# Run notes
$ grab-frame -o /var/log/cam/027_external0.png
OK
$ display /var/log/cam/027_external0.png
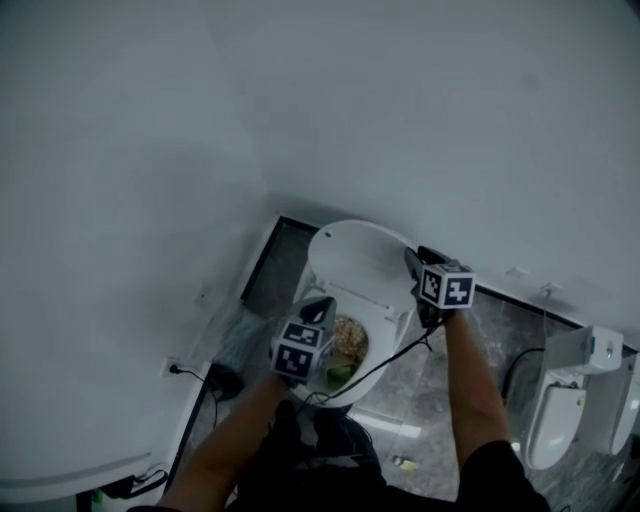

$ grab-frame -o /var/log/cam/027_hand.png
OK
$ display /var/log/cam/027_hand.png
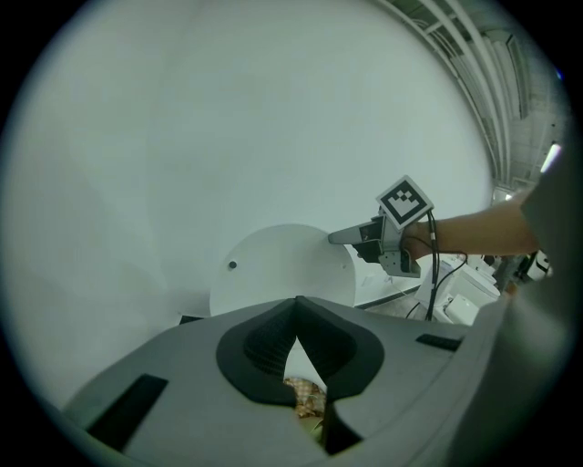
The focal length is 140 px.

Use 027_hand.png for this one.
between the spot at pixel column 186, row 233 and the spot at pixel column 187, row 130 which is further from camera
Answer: That's the spot at pixel column 186, row 233.
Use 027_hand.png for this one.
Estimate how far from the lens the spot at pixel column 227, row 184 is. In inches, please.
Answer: About 17.7 inches.
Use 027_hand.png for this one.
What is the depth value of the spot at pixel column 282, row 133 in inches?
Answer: It's 16.6 inches away.
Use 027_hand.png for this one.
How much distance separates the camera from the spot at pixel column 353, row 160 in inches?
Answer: I'd say 19.9 inches.
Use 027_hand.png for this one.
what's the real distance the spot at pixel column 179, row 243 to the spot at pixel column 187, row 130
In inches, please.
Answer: Straight line: 17.0 inches.
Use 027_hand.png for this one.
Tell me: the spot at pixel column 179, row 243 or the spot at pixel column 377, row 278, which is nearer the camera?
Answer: It's the spot at pixel column 179, row 243.
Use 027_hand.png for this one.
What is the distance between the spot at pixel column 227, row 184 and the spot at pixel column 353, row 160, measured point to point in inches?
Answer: ~20.0 inches
